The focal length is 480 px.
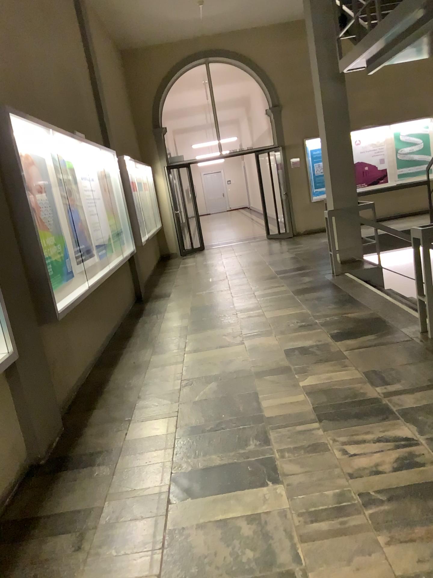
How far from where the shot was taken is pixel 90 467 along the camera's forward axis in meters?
2.79

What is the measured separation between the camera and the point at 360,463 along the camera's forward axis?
240 centimetres

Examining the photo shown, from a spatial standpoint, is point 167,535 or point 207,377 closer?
point 167,535

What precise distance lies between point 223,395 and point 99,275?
1.96m

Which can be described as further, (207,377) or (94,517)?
(207,377)

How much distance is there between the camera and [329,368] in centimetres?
361

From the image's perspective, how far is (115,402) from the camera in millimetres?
3645

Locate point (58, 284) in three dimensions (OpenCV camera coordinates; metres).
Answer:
(-1.28, 0.01, 3.91)

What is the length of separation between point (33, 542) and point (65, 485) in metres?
0.43

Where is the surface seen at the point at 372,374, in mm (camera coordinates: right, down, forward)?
(1103, 648, 3369)

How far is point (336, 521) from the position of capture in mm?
2037

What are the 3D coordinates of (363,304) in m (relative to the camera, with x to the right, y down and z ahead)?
(1.52, 0.23, 4.93)

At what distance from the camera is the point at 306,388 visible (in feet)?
11.0

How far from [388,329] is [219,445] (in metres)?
2.11

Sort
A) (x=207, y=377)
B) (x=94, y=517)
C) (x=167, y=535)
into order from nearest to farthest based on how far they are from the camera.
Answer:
(x=167, y=535)
(x=94, y=517)
(x=207, y=377)

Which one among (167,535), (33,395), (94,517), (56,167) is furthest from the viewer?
(56,167)

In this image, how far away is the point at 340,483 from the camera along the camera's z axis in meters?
2.27

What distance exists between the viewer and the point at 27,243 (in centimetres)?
319

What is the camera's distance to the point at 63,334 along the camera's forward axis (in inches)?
145

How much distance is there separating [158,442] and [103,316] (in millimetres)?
2275

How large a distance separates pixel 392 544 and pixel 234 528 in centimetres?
65

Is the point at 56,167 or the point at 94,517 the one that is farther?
the point at 56,167

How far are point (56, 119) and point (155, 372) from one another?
280 cm
